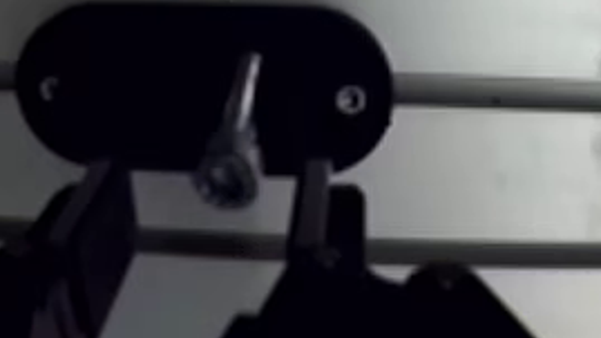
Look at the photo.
Of point (144, 224) and point (86, 182), which lies nearer to the camera? point (86, 182)
Is it more than 380mm from the camera to point (470, 148)? Reply YES or NO. NO
how far away is point (532, 263) from the camera in this shot 252mm
